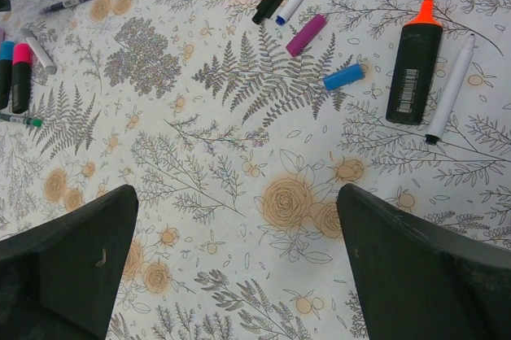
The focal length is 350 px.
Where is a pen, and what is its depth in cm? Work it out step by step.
Pixel: (447, 102)
Opposite edges: (430, 143), (473, 34)
Apparent span = √((473 - 430)² + (143 - 34)²) = 117 px
Actual span ≈ 8.5 cm
Distance = focal length · actual span / apparent span = 350 · 8.5 / 117 = 25.4 cm
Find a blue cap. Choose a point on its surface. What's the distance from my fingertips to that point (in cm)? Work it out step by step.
Where the fingertips would meet: pixel (236, 192), depth ≈ 14.9 cm
Blue cap: pixel (343, 77), depth ≈ 28.1 cm
Forward = object depth - fingertip depth = 28.1 - 14.9 = 13.2 cm
Right of the fingertips ≈ 8.5 cm
Down from the fingertips ≈ -7.5 cm
Distance = √(forward² + right² + down²) = √(13.2² + 8.5² + (-7.5)²) = 17.4 cm
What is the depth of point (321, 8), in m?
0.315
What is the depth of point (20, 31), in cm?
54.6
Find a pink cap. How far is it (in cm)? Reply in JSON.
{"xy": [23, 51], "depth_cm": 50.3}
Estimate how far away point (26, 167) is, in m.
0.453
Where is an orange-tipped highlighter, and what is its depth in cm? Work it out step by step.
Pixel: (421, 34)
Opposite edges: (397, 56), (434, 63)
Apparent span = √((434 - 397)² + (63 - 56)²) = 38 px
Actual span ≈ 2.6 cm
Distance = focal length · actual span / apparent span = 350 · 2.6 / 38 = 23.9 cm
